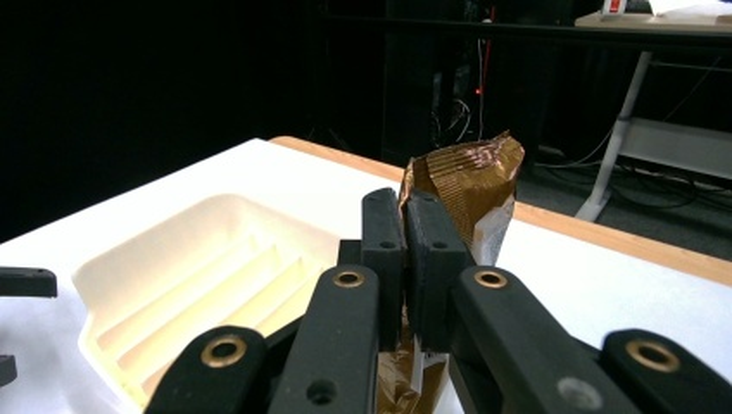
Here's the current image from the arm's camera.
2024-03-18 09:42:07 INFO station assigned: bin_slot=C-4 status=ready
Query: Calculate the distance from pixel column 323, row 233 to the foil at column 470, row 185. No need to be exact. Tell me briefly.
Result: Best guess: 15 cm.
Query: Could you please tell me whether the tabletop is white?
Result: Yes, the tabletop is white.
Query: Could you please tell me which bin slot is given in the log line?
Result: Bin slot C-4.
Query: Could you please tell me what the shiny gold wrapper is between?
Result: The shiny gold wrapper is between the two black fingers of the gripper.
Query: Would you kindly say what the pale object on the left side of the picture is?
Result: It is a cream-coloured plastic tray with ridges in its base.
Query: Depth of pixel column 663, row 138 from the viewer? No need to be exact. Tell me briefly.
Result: That's 131 cm.
